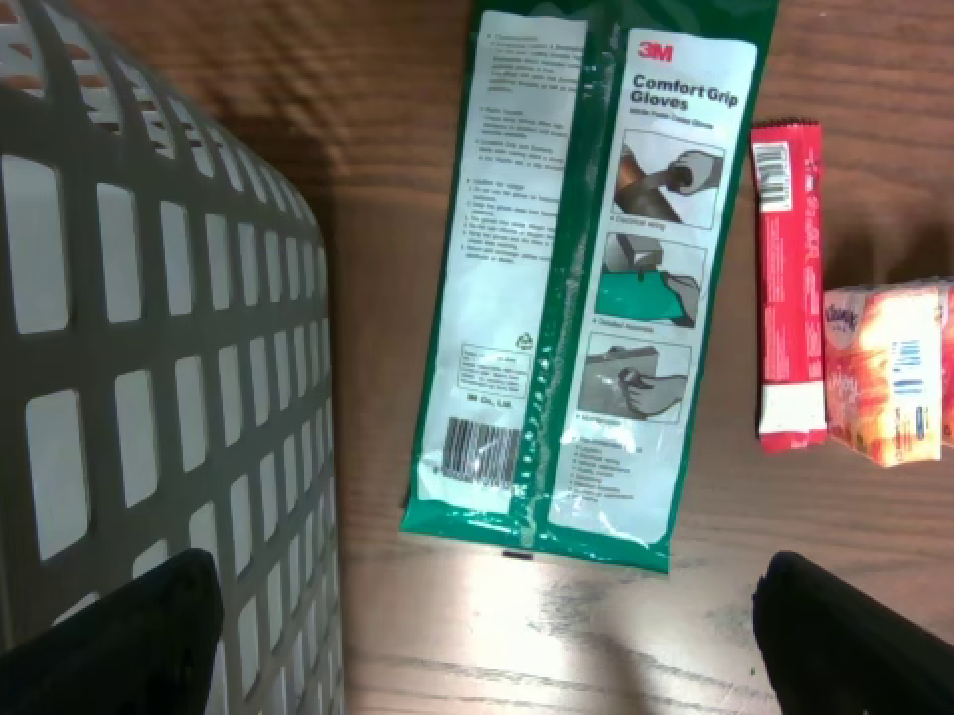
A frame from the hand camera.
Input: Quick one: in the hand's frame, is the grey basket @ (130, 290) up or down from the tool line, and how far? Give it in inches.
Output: Go 1.1 in up.
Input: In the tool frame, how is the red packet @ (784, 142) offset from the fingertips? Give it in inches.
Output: It's 5.6 in to the right, 1.2 in up and 9.7 in forward in the gripper's frame.
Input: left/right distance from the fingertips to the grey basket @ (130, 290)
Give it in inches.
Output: It comes to 2.8 in to the left.
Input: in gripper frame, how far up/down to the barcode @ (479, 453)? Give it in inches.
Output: The up/down move of the end effector in its own frame that lines it up with the barcode @ (479, 453) is 4.4 in down.
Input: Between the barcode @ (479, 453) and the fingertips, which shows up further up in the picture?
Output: In the picture, the barcode @ (479, 453) appears further up.
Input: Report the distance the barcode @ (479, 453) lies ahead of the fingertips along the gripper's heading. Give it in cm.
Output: 19.8 cm.
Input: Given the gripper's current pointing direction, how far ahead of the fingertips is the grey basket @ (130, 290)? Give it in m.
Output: Around 0.051 m to go.
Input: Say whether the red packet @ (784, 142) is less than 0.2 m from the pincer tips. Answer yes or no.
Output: no
